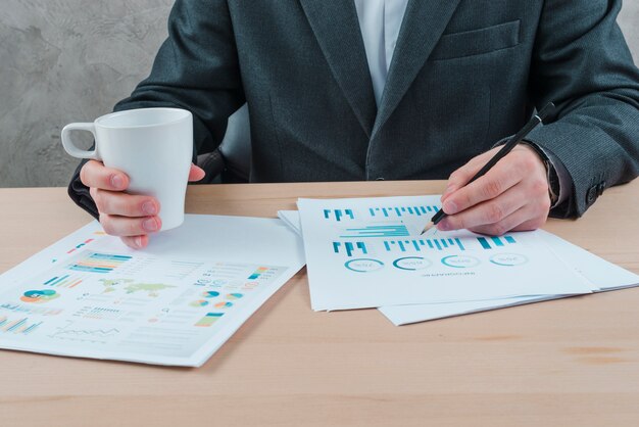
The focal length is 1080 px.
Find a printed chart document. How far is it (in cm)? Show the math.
Pixel: (416, 262)
Edge pixels: (304, 243), (590, 286)
Span in the image = √((590 − 304)² + (286 − 243)²) = 289 px
Physical span ≈ 27.0 cm
Depth = focal length × physical span ÷ span in the image = 1080 × 27.0 ÷ 289 = 100.9 cm
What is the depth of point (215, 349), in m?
0.859
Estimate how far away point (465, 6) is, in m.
1.407
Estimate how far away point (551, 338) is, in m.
0.877
